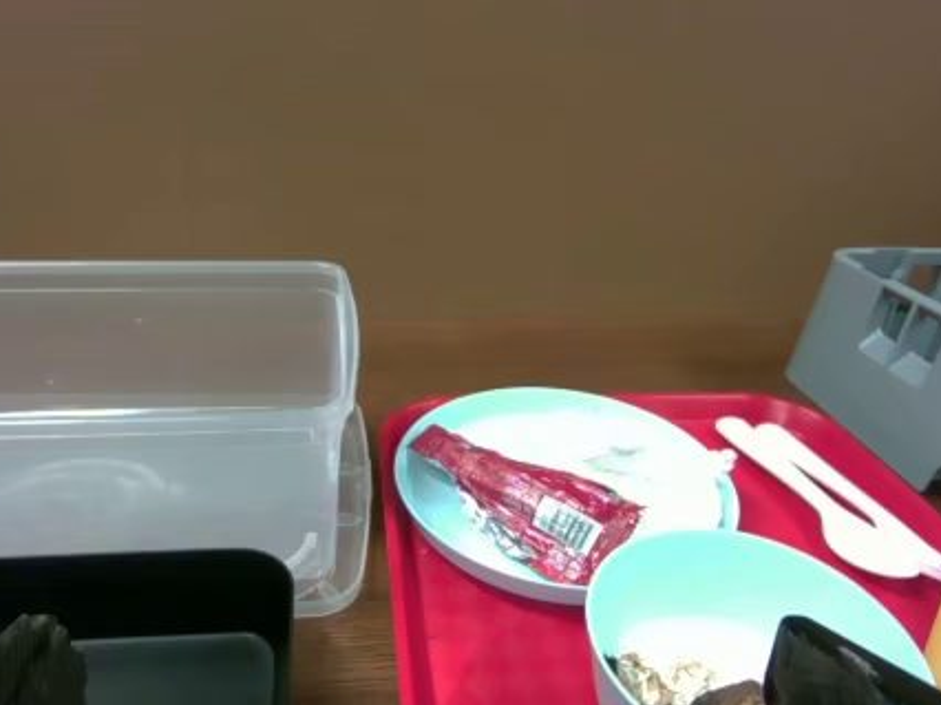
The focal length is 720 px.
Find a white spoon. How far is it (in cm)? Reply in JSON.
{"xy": [858, 542], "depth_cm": 37.0}
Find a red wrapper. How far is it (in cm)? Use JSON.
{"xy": [564, 520], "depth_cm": 34.9}
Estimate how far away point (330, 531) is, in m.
0.313
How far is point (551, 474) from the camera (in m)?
0.370
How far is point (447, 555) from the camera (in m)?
0.352
